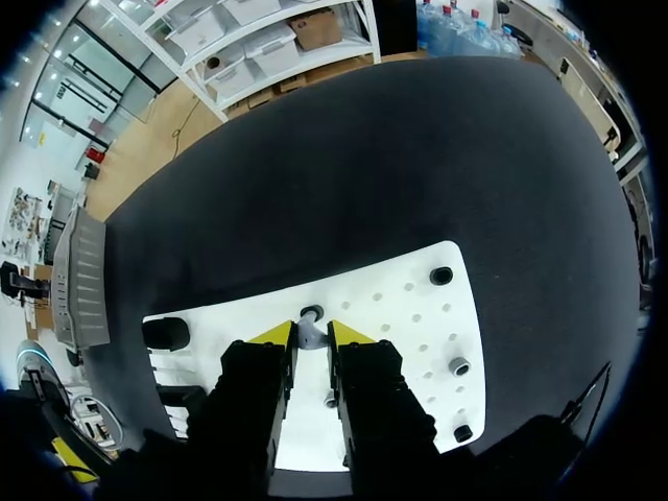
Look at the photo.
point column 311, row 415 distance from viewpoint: 0.12 m.
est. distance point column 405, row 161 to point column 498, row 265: 0.10 m.
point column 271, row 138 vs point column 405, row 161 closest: Point column 405, row 161.
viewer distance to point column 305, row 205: 0.16 m.
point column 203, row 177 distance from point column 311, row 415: 0.23 m.
